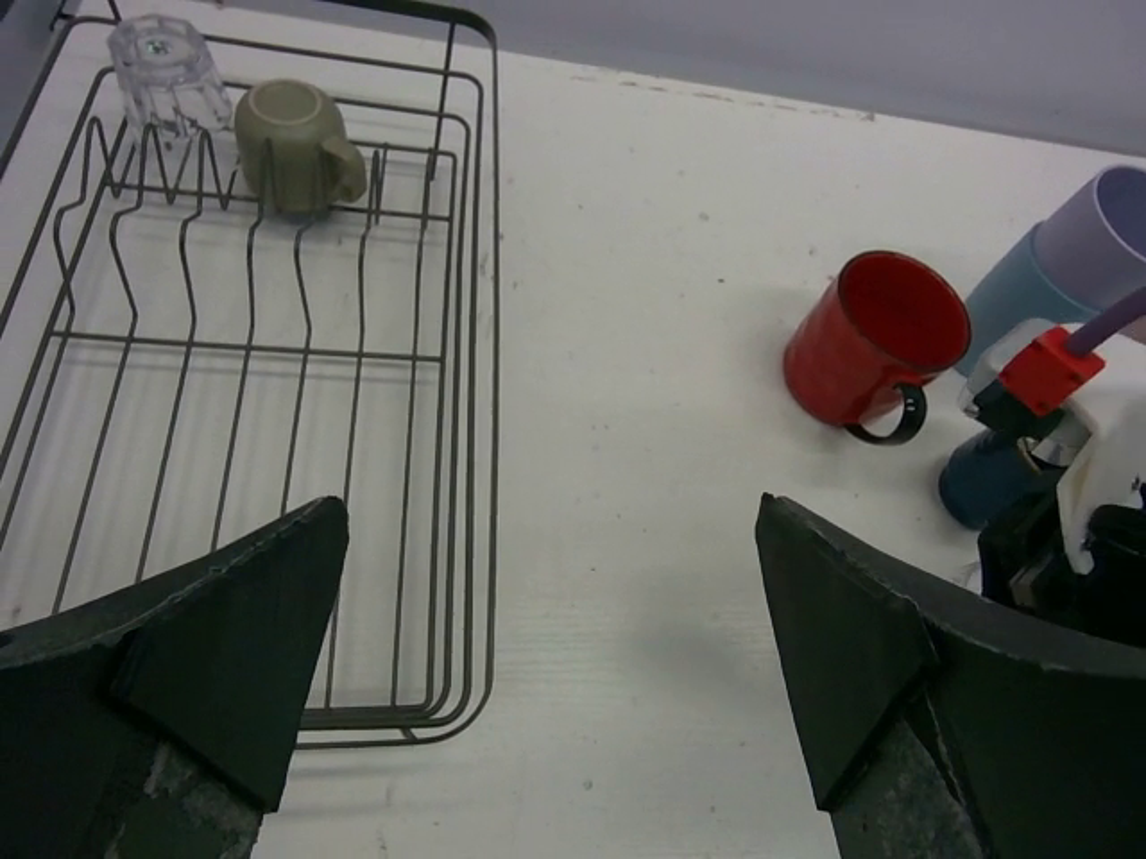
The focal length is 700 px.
1. Which way does the red mug need to move, left or right, to be horizontally centred in the photo?
Left.
2. Given a 14 centimeters finger opening, is the red mug too wide? Answer yes or no.
No.
3. Picture the camera frozen in place: which way must the blue cup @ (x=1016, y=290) move to reach the horizontal centre of the image?
Left.
